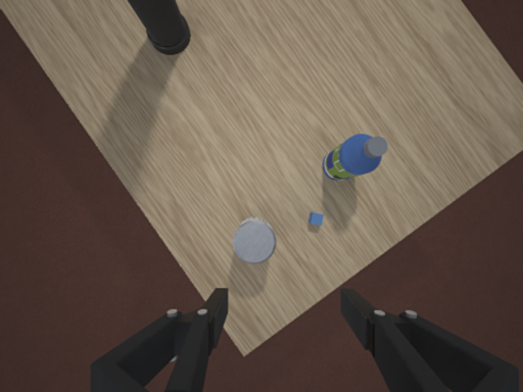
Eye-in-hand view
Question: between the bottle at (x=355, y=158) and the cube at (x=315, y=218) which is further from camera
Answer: The cube, it's more distant.

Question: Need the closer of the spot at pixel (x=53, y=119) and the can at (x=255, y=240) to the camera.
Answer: That would be the can at (x=255, y=240).

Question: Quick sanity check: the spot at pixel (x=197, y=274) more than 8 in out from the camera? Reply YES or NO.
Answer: YES.

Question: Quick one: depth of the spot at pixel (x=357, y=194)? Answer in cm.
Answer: 48.7 cm.

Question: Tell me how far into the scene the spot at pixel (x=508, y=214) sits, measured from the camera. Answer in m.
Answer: 1.386 m.

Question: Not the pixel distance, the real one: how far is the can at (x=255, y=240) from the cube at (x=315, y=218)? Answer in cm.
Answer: roughly 15.6 cm

